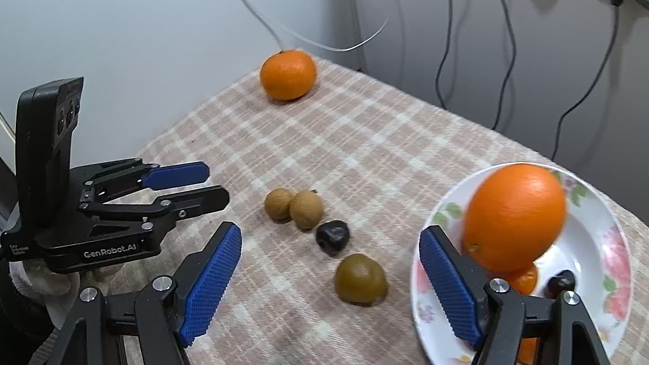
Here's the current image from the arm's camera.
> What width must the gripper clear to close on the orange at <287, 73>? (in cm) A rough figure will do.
7
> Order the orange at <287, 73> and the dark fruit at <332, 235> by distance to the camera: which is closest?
dark fruit
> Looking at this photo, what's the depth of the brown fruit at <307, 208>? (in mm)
208
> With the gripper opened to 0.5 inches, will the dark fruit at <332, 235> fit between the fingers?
No
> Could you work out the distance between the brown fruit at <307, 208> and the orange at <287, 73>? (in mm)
179
